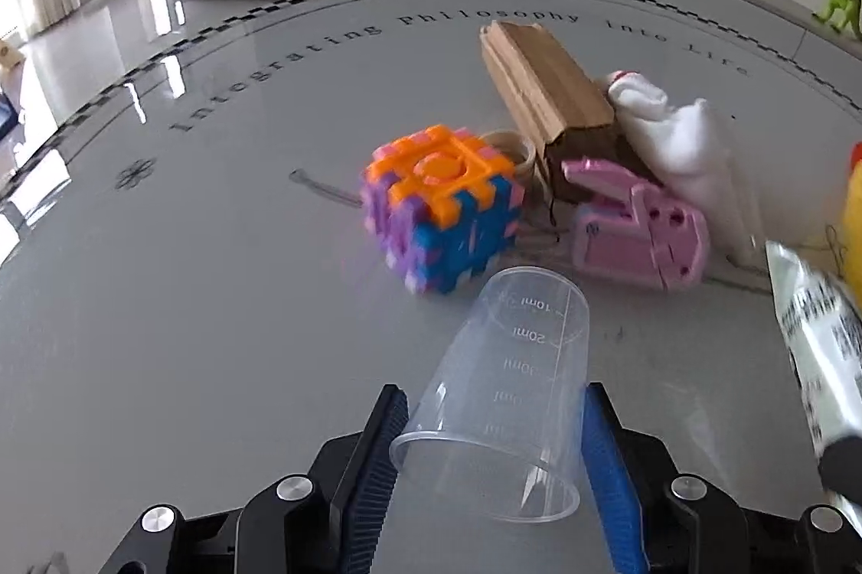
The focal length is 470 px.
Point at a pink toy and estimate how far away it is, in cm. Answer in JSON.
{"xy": [638, 235], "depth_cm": 15.0}
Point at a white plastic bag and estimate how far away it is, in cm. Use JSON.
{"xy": [684, 143], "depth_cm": 14.7}
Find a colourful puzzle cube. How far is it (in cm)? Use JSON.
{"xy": [443, 220], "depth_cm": 13.3}
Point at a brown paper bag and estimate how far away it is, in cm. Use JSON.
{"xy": [546, 97], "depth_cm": 16.0}
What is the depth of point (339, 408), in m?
0.133
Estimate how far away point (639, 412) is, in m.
0.142
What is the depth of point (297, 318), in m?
0.149
